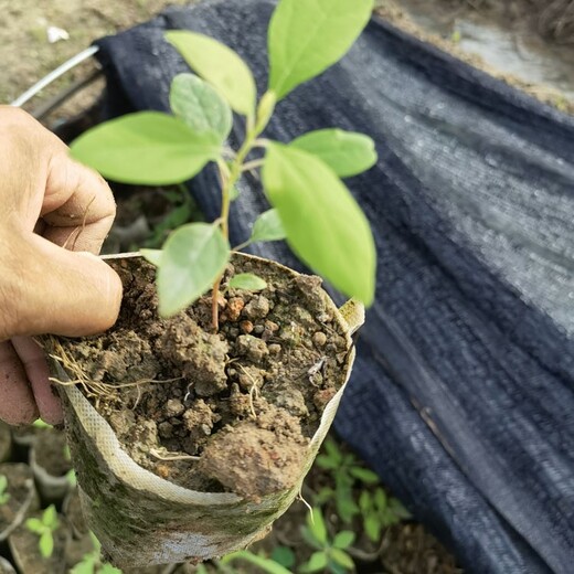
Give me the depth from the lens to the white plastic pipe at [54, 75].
65.9 cm.
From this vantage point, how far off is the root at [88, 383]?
32.8 cm.
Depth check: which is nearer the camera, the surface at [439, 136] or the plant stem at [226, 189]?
The plant stem at [226, 189].
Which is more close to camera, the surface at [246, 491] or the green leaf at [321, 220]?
The green leaf at [321, 220].
